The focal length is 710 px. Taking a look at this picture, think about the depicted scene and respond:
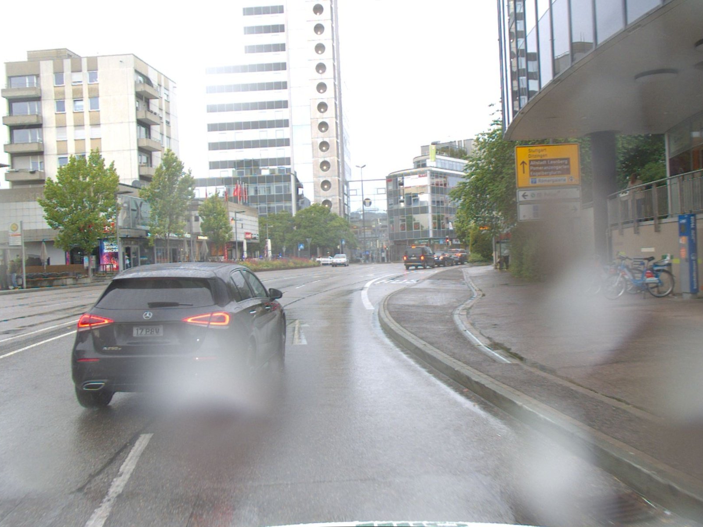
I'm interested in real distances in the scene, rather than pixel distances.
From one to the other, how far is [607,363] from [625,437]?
3.34 m

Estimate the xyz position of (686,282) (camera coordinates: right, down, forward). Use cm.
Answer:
(777, 42, 1618)

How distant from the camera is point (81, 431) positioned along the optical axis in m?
6.32

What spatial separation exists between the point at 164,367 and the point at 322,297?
19.0 meters

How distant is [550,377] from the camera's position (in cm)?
785

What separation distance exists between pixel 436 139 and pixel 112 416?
23132 millimetres

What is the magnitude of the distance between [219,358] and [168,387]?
0.51 metres

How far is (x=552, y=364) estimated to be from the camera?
8.76 m

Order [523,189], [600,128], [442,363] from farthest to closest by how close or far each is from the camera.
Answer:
[523,189], [600,128], [442,363]

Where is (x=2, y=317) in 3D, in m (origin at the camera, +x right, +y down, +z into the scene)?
(-3.02, 0.45, 6.26)

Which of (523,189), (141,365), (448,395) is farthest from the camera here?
(523,189)

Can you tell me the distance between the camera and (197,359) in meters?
6.41

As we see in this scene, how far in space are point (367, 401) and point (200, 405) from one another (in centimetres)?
170

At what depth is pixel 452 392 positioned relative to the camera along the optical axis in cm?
788

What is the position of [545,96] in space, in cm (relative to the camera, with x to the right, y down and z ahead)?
(494, -404, 1783)

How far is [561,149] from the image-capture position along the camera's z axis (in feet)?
90.1

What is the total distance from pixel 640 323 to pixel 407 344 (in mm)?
4028

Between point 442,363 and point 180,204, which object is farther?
point 180,204

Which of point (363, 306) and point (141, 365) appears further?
point (363, 306)

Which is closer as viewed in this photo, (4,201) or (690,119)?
(690,119)

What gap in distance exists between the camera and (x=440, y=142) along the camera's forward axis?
92.0ft

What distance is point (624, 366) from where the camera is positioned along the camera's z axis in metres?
8.07

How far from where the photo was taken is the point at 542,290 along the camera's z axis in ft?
75.0
